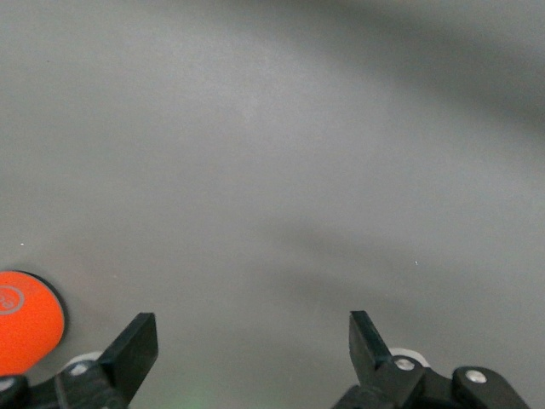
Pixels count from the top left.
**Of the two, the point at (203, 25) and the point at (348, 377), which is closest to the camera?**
point at (203, 25)

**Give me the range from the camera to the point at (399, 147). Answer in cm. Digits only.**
53.9

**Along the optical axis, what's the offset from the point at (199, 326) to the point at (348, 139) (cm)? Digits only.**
-8.8

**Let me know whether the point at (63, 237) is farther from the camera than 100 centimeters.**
Nope.

